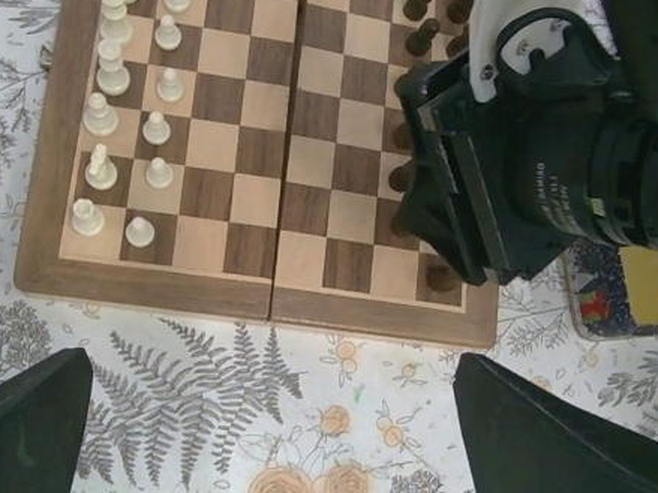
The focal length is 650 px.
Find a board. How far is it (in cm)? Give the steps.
Position in the image: (200, 273)
Opposite edges: (49, 95), (284, 119)
Apparent size = sqrt((284 - 49)**2 + (119 - 95)**2) = 236 px
Physical size ~ 14.0 cm
Depth = focal length * physical size / apparent size = 650 * 14.0 / 236 = 38.6 cm
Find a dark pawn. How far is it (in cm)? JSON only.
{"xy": [415, 6], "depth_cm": 42.1}
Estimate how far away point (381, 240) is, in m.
0.396
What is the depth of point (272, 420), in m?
0.389
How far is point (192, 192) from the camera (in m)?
0.379
